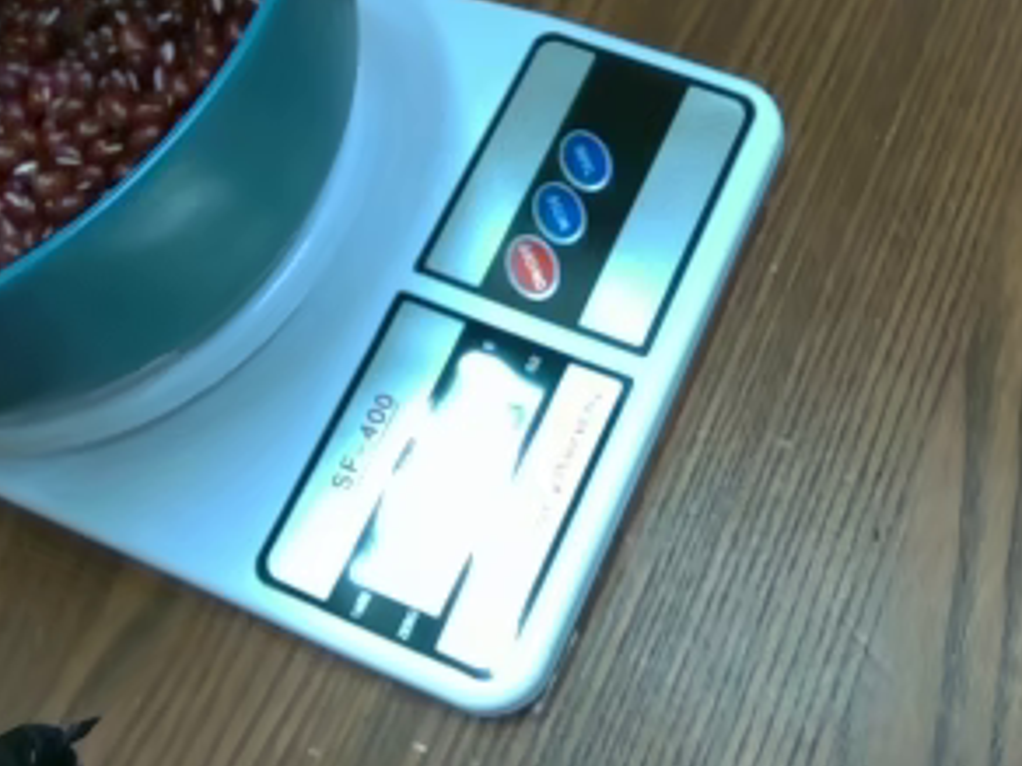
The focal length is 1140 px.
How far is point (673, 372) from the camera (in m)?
0.238
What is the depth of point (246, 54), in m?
0.174
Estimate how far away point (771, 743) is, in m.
0.220
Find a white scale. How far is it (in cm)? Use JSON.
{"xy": [369, 463], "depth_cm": 23.6}
